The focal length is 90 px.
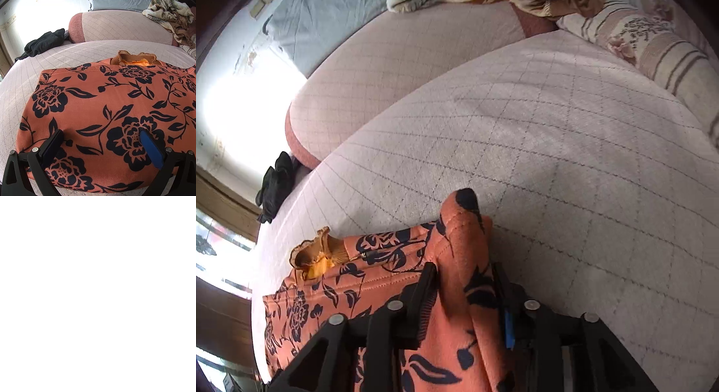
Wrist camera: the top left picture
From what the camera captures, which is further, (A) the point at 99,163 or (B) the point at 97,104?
(B) the point at 97,104

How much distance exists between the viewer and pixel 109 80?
0.511ft

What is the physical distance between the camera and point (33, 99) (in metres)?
0.140

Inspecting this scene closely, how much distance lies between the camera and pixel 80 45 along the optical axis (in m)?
0.418

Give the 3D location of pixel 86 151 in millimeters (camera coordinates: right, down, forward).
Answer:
(-14, 58, 89)

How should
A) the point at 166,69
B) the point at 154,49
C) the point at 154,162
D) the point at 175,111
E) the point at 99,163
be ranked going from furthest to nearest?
the point at 154,49 > the point at 166,69 > the point at 175,111 > the point at 99,163 > the point at 154,162

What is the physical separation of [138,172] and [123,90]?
11.4 cm

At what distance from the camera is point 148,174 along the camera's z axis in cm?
5.9

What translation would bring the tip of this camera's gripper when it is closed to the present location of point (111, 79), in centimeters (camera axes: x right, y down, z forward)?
(1.9, -7.4, 2.9)

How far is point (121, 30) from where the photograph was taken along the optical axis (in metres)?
0.430

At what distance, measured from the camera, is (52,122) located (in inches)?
4.54

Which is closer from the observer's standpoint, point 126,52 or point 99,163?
point 99,163

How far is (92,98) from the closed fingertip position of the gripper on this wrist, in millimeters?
43

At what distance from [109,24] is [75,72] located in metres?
0.450

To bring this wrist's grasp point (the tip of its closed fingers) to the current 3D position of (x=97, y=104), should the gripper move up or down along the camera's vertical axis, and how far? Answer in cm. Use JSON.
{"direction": "up", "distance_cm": 3.3}

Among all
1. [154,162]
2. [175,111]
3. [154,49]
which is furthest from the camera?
[154,49]

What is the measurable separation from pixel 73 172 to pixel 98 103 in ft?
0.307

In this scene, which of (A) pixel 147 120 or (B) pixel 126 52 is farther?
(B) pixel 126 52

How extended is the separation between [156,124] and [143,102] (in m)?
0.039

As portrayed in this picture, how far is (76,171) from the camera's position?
7.3 centimetres

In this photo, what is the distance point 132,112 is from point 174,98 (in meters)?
0.091

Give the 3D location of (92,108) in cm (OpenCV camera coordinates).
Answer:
(-0.8, 1.4, 12.5)

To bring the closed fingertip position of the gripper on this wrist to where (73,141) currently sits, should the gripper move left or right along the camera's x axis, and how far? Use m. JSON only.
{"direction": "left", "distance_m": 0.034}

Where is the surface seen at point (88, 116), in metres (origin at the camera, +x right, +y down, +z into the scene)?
(-0.012, 0.024, 0.118)

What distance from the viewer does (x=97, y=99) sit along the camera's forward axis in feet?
0.431

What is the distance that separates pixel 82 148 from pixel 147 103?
0.354ft

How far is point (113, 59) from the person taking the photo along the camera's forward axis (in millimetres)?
229
